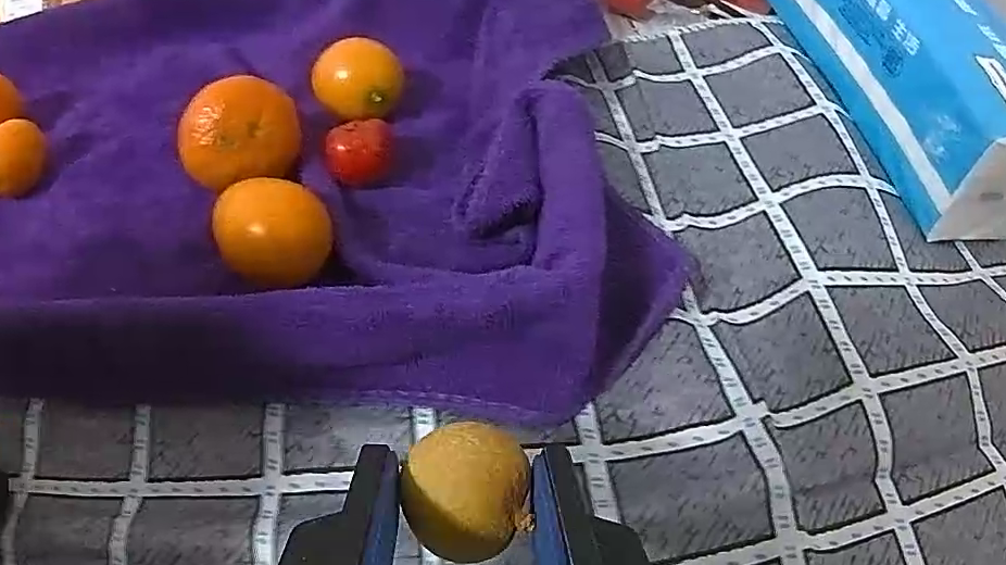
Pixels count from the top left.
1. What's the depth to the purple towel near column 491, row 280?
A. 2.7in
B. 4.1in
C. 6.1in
C.
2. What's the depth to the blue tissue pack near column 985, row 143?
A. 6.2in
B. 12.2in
A.
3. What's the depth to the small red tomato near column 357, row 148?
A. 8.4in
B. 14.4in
A.
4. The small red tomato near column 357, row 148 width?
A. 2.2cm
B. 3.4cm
A.
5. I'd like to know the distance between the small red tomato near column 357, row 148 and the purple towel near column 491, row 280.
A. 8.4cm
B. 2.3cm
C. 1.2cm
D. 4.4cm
A.
